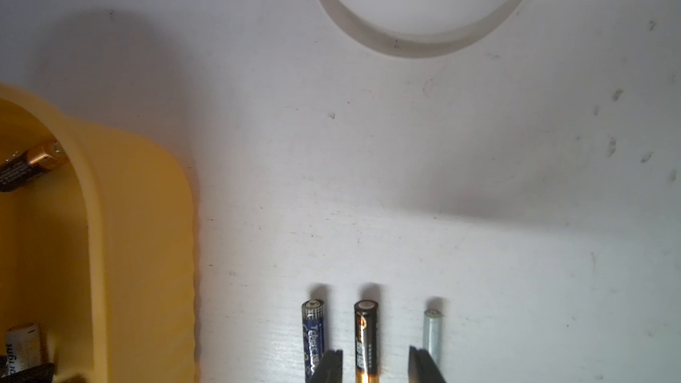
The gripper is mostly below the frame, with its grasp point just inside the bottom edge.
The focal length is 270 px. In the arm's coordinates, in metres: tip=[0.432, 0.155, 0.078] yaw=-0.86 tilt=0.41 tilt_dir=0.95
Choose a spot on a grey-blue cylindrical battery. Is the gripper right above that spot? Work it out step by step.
Grey-blue cylindrical battery: pixel (314, 306)
Spot straight below the gripper: (383, 294)
Gap right in the picture ≈ -0.040 m
Gap up in the picture ≈ -0.007 m
Picture right, in the arm's axes = (cos(yaw), sin(yaw)) = (cos(-0.86), sin(-0.86)) = (0.652, -0.758)
Picture up, in the arm's axes = (-sin(yaw), cos(yaw)) = (0.758, 0.652)
Move = gap right × picture right + gap up × picture up = -0.040 × (0.652, -0.758) + (-0.007) × (0.758, 0.652) = (-0.031, 0.026) m
Target = tip + move = (0.432, 0.155) + (-0.031, 0.026) = (0.401, 0.181) m
Length of the move = √((-0.031)² + 0.026²) = 0.040 m
Lined up (within 0.02 m)? 0.040 ≥ 0.02, so no
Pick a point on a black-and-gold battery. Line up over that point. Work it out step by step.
Black-and-gold battery: pixel (368, 361)
Spot straight below the gripper: (383, 294)
Gap right in the picture ≈ -0.008 m
Gap up in the picture ≈ -0.033 m
Picture right, in the arm's axes = (cos(yaw), sin(yaw)) = (cos(-0.86), sin(-0.86)) = (0.652, -0.758)
Picture up, in the arm's axes = (-sin(yaw), cos(yaw)) = (0.758, 0.652)
Move = gap right × picture right + gap up × picture up = -0.008 × (0.652, -0.758) + (-0.033) × (0.758, 0.652) = (-0.030, -0.015) m
Target = tip + move = (0.432, 0.155) + (-0.030, -0.015) = (0.402, 0.140) m
Length of the move = √((-0.030)² + (-0.015)²) = 0.034 m
Lined up before moving (within 0.02 m)? 0.034 ≥ 0.02, so no
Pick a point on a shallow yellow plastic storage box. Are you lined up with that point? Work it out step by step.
Shallow yellow plastic storage box: pixel (90, 234)
Spot straight below the gripper: (383, 294)
Gap right in the picture ≈ -0.108 m
Gap up in the picture ≈ 0.040 m
Picture right, in the arm's axes = (cos(yaw), sin(yaw)) = (cos(-0.86), sin(-0.86)) = (0.652, -0.758)
Picture up, in the arm's axes = (-sin(yaw), cos(yaw)) = (0.758, 0.652)
Move = gap right × picture right + gap up × picture up = -0.108 × (0.652, -0.758) + 0.040 × (0.758, 0.652) = (-0.040, 0.108) m
Target = tip + move = (0.432, 0.155) + (-0.040, 0.108) = (0.392, 0.263) m
Length of the move = √((-0.040)² + 0.108²) = 0.115 m
Lined up (within 0.02 m)? 0.115 ≥ 0.02, so no
